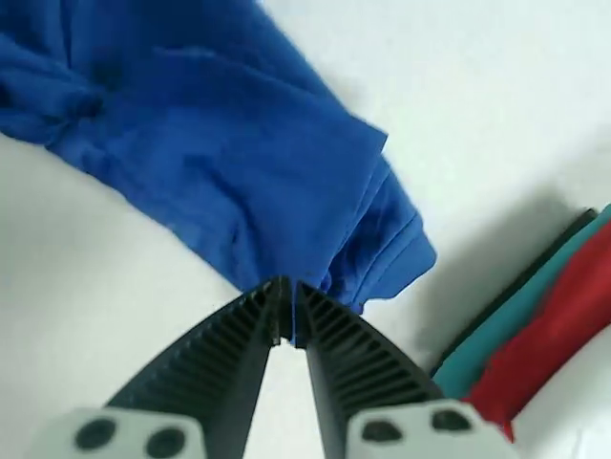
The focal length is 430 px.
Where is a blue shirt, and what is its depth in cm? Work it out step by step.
Location: (211, 144)
Edge pixels: (158, 222), (282, 33)
Size in the image = √((282 - 158)² + (222 - 33)²) = 226 px
Actual size ≈ 10.4 cm
Distance = focal length × actual size / size in the image = 430 × 10.4 / 226 = 19.8 cm
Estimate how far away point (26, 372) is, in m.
0.215
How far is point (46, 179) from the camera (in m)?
0.201
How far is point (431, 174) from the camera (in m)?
0.225
